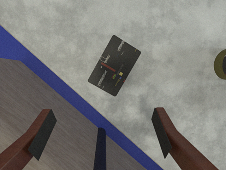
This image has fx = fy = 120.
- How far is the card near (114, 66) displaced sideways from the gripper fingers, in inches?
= 0.5 to the right
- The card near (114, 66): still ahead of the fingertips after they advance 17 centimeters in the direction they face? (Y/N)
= N
